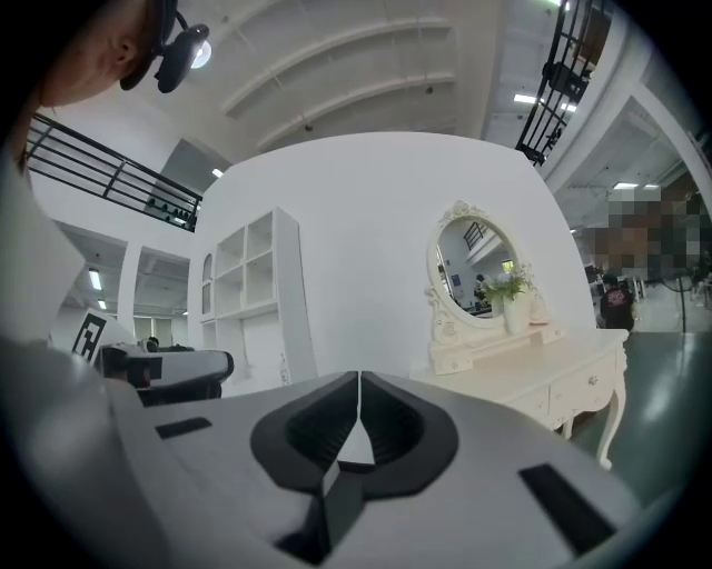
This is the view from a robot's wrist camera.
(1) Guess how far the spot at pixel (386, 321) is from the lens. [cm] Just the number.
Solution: 92.1
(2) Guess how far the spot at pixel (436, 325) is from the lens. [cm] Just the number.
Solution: 80.5
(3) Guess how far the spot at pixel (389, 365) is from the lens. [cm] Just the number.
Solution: 88.0
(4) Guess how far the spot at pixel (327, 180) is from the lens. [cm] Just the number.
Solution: 120.1
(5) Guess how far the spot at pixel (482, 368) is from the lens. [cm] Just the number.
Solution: 62.8
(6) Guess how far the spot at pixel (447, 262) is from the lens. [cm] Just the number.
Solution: 86.3
